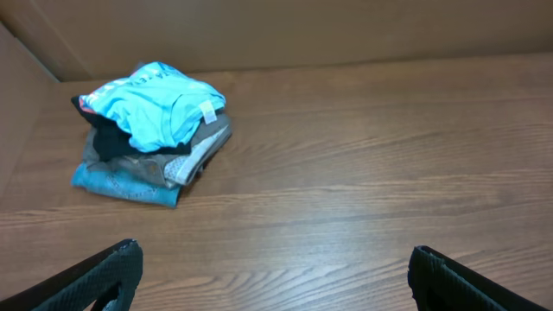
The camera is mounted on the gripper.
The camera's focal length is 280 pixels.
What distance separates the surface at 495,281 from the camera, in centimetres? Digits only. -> 51.7
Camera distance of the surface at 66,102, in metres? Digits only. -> 0.736
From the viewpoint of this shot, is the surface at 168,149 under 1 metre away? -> Yes
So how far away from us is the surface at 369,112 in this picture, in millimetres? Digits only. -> 718
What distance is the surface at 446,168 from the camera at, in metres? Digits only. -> 0.636
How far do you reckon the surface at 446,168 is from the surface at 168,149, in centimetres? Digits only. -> 60.5
